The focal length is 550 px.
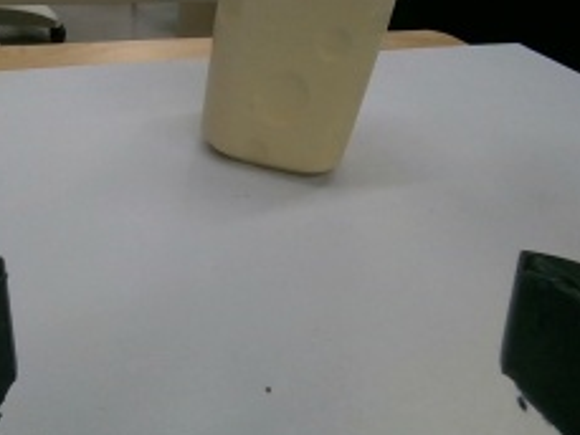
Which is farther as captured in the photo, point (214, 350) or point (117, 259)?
point (117, 259)

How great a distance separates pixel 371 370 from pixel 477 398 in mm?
40

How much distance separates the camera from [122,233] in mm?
243

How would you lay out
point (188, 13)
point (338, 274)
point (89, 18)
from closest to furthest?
point (338, 274) < point (188, 13) < point (89, 18)

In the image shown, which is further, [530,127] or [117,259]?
[530,127]

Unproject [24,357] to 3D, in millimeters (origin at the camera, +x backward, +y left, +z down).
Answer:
(-178, 93, 49)

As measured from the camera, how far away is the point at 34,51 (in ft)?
1.374

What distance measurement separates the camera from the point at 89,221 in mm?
244

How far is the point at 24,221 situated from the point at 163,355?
0.318ft

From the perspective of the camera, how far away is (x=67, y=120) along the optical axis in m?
0.313

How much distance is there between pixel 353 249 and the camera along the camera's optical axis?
10.82 inches

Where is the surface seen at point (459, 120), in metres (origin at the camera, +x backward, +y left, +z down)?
(-0.433, -0.122, -0.071)

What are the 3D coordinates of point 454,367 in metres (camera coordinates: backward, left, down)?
(-0.227, -0.064, 0.060)

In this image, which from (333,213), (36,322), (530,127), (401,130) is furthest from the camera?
(530,127)

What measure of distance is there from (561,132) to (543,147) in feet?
0.140

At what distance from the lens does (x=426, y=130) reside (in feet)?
1.336

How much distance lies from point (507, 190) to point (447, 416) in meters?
0.190

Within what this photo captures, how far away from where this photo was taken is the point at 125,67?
1.276 ft

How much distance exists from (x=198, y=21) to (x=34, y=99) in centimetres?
134.7

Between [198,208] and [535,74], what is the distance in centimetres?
41.7

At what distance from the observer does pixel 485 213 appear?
330 mm

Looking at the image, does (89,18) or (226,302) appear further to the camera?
(89,18)

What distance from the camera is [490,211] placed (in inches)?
13.16
